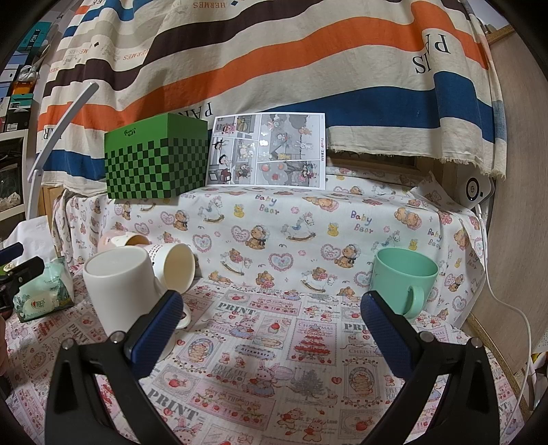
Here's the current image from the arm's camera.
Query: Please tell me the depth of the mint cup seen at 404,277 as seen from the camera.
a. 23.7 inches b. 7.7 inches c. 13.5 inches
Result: b. 7.7 inches
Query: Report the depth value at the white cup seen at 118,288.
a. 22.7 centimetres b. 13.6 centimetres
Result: b. 13.6 centimetres
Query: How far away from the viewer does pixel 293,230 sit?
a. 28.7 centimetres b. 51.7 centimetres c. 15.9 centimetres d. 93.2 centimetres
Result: a. 28.7 centimetres
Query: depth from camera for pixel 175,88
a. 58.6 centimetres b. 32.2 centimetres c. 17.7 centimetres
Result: b. 32.2 centimetres
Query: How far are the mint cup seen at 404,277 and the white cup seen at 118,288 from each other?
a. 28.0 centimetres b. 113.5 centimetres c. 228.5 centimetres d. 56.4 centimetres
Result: a. 28.0 centimetres
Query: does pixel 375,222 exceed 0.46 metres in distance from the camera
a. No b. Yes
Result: a. No
